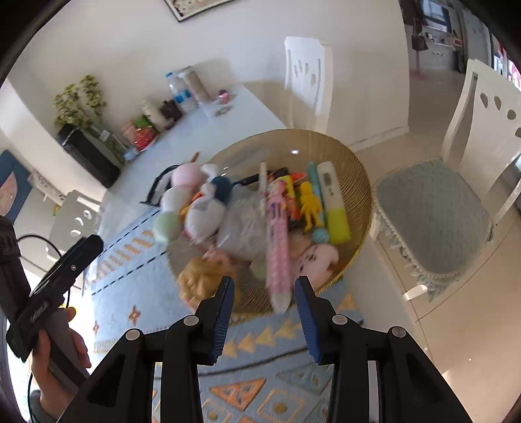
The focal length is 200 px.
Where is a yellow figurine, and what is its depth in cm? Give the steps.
Position in the image: (312, 206)
Edges: (301, 207), (321, 204)
Apparent size = sqrt((321 - 301)^2 + (207 - 204)^2) = 20 px
Actual size ≈ 2.2 cm
Depth = focal length * actual size / apparent size = 200 * 2.2 / 20 = 22.0 cm
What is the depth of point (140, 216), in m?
0.452
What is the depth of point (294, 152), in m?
0.282
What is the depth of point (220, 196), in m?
0.210
